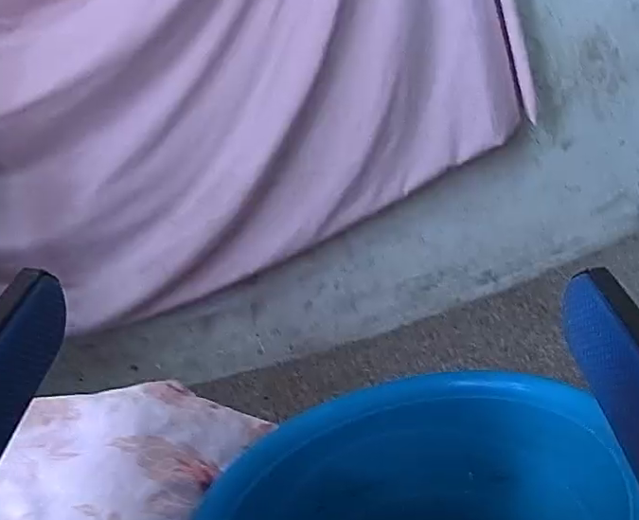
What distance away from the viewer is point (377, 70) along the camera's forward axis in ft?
3.523

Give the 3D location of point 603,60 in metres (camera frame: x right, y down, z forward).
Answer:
(0.703, -0.452, 1.241)

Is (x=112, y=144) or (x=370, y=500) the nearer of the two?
(x=370, y=500)

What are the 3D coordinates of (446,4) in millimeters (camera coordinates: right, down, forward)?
(259, -500, 1059)

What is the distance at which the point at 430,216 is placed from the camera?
1.283 m

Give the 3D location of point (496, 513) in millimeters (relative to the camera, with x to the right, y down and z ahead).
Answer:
(141, 217, 433)

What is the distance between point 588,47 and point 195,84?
0.920m

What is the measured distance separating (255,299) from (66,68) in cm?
62.4

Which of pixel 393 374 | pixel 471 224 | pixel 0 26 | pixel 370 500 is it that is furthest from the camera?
pixel 471 224

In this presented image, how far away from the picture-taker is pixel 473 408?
0.409 m

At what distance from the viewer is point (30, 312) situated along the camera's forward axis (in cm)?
9.7

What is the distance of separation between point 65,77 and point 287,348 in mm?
755

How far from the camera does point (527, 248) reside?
136.4cm

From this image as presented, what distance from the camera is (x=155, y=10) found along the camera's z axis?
0.974 meters

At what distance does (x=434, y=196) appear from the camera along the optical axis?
1.268m

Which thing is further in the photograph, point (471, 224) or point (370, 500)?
point (471, 224)

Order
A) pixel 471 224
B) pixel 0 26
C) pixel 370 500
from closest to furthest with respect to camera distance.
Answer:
pixel 370 500
pixel 0 26
pixel 471 224

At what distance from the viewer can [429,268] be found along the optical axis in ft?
4.356

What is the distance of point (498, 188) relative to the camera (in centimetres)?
129.3

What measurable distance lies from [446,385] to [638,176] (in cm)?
124.2

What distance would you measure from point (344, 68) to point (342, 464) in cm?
82.9

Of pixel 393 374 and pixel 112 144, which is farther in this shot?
pixel 393 374

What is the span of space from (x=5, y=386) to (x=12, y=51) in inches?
43.73
